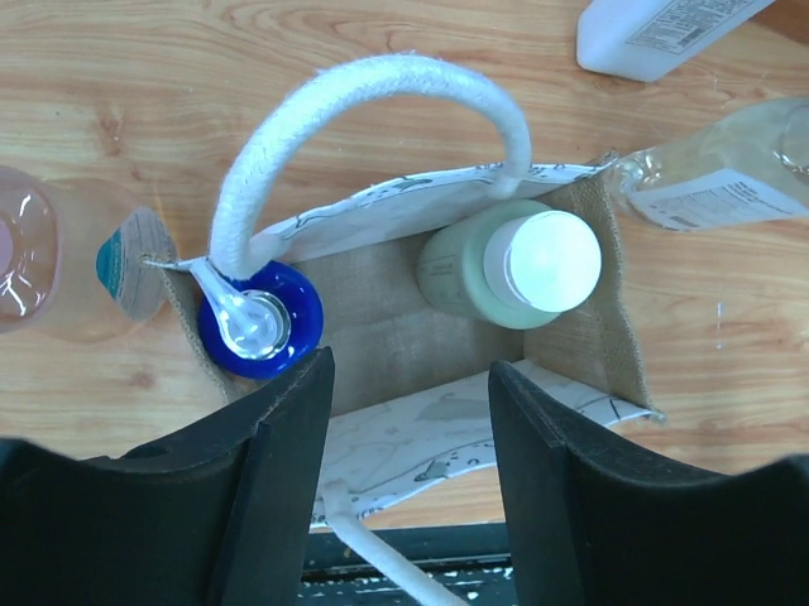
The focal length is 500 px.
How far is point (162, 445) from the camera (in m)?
0.078
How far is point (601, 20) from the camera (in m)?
0.348
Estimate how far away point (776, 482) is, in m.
0.036
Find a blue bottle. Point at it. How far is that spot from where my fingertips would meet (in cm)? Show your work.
Where the fingertips would meet: pixel (409, 369), depth ~ 14.9 cm
Blue bottle: pixel (259, 322), depth ~ 19.5 cm
Ahead = object depth - fingertip depth = 19.5 - 14.9 = 4.6 cm
Right of the fingertips ~ -6.0 cm
Down from the fingertips ~ -1.3 cm
Distance = sqrt(ahead**2 + right**2 + down**2) = sqrt(4.6**2 + (-6.0)**2 + (-1.3)**2) = 7.7 cm
